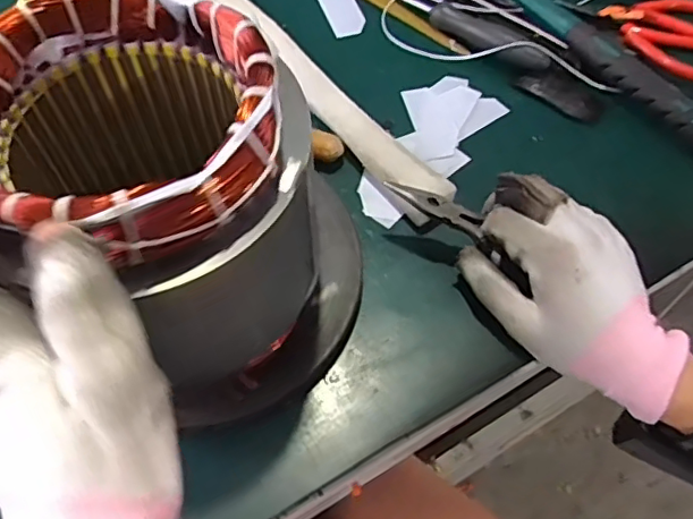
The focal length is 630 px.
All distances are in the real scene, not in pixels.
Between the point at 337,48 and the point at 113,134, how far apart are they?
23.1 centimetres

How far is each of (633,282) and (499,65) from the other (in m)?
0.201

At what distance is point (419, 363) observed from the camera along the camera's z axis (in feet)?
1.239

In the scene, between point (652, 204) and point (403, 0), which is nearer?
point (652, 204)

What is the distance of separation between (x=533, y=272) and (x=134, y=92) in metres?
0.236

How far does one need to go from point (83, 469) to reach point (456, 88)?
1.290ft

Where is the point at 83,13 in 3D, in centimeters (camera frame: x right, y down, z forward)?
(-11.7, -11.0, 27.6)

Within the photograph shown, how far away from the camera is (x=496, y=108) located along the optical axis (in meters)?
0.470

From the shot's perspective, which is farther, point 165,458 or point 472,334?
point 472,334

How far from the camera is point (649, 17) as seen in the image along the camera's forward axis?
49.9cm

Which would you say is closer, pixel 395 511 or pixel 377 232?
pixel 377 232

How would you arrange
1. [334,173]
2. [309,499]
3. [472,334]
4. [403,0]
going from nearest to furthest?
[309,499], [472,334], [334,173], [403,0]

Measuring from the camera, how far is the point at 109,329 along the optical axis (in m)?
0.186

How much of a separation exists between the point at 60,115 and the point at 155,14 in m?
0.068

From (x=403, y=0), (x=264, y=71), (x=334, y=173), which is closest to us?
(x=264, y=71)

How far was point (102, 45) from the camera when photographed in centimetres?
29.3

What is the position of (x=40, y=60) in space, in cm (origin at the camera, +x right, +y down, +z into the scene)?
(-14.0, -9.1, 28.4)

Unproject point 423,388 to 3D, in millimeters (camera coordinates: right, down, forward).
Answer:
(45, 74, 370)

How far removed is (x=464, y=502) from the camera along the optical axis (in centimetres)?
54.4

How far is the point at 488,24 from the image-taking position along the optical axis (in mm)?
493

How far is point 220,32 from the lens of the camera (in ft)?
0.881

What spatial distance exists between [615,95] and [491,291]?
205 mm

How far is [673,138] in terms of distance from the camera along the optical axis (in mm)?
451
